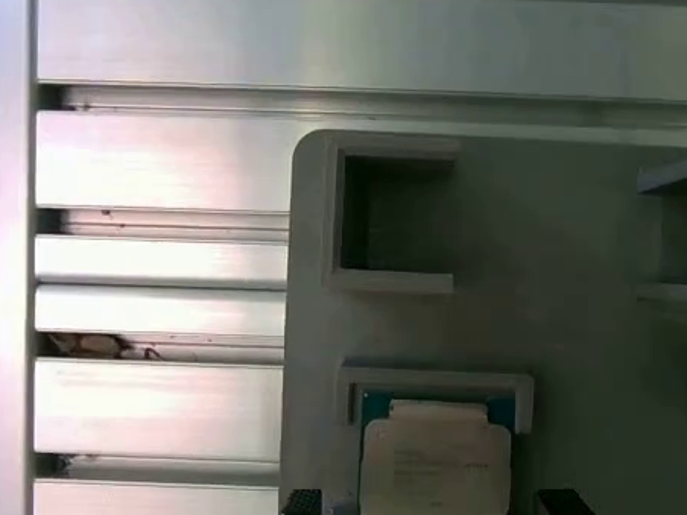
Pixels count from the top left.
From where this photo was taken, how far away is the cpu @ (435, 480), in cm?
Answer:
I'd estimate 17.0 cm.
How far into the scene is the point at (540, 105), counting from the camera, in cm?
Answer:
The depth is 18.9 cm.
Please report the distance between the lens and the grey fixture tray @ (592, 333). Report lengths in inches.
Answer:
The depth is 7.1 in.
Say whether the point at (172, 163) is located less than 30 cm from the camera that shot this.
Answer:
Yes.
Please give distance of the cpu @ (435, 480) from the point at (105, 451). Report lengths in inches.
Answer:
Roughly 4.3 in.
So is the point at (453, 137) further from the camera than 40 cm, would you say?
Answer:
No.
